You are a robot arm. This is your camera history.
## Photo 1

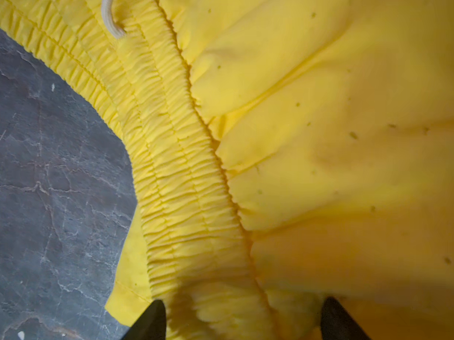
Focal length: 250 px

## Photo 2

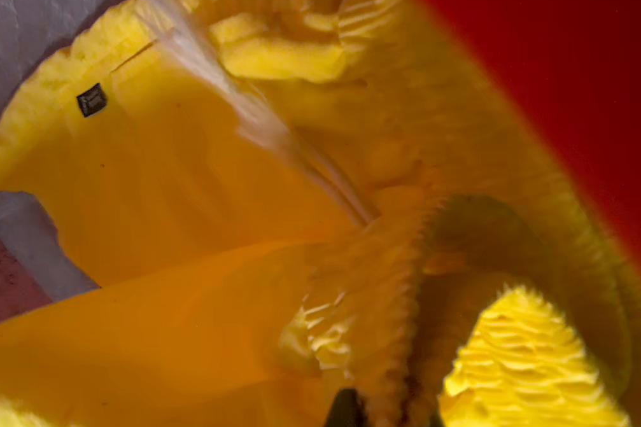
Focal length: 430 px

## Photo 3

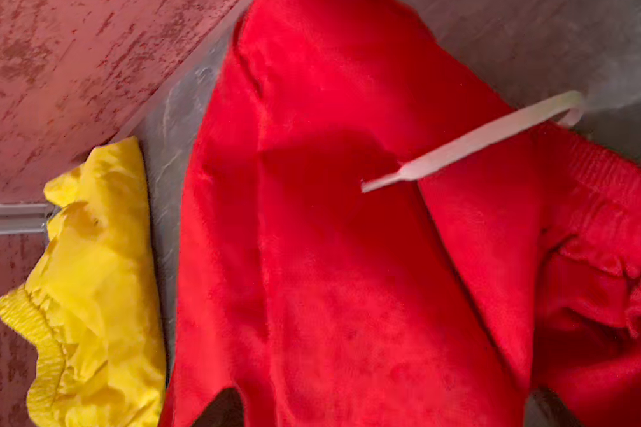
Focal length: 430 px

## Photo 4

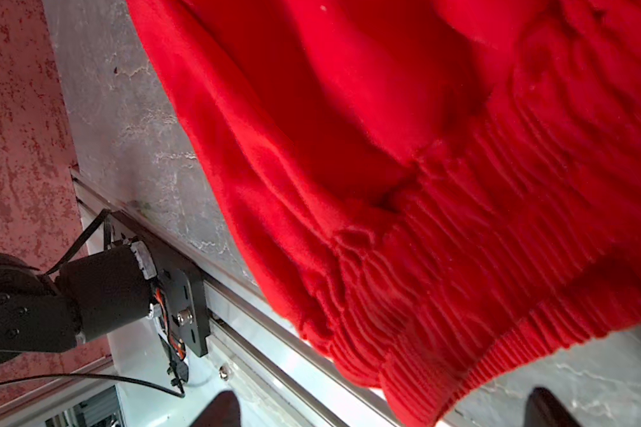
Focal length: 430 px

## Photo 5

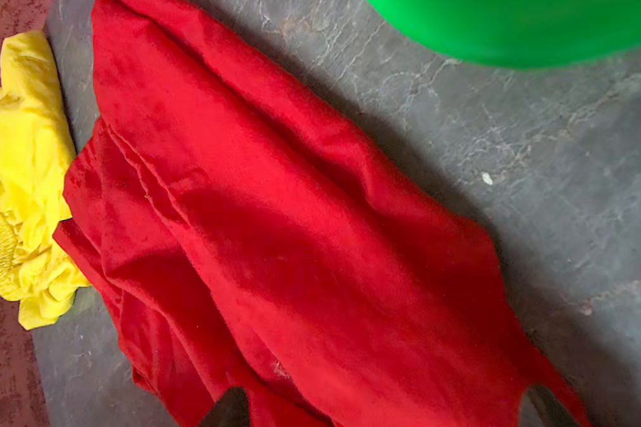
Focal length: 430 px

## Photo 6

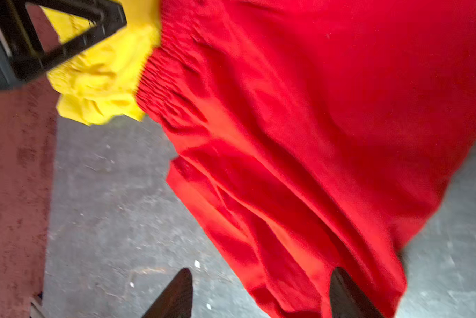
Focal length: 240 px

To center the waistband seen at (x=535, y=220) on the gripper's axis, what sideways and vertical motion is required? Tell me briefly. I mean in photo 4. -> Translate 0.035 m right and 0.037 m up.
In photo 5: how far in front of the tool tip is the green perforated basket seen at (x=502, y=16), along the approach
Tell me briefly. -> 0.033 m more.
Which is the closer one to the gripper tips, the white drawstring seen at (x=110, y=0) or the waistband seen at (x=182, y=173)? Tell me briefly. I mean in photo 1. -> Looks like the waistband.
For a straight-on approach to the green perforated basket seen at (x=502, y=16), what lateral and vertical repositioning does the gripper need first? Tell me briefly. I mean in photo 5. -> Move the gripper 0.028 m right and 0.074 m up.
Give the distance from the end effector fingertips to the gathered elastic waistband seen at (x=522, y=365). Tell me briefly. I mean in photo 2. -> Looks like 0.074 m.
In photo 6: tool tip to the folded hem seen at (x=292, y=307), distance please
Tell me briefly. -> It's 0.109 m.
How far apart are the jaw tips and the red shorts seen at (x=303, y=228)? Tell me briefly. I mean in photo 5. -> The red shorts seen at (x=303, y=228) is 0.140 m away.
